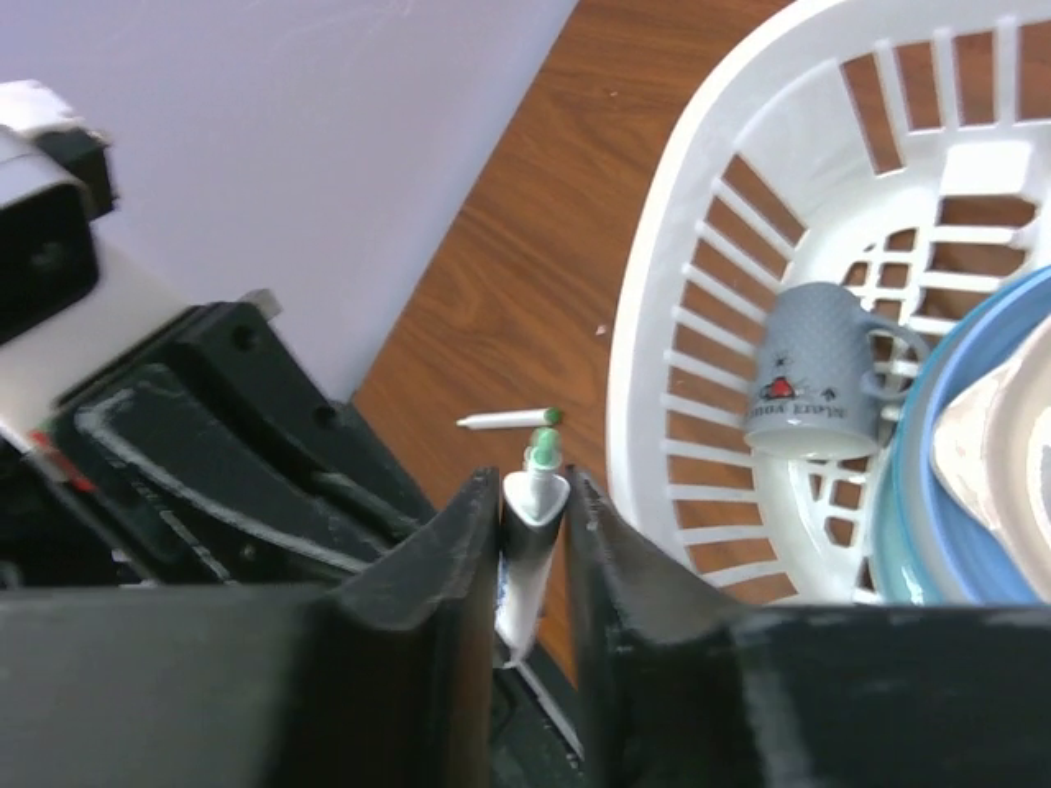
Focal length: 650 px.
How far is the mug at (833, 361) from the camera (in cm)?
35.4
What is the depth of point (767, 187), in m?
0.378
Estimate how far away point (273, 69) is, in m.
0.496
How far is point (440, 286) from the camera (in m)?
0.631
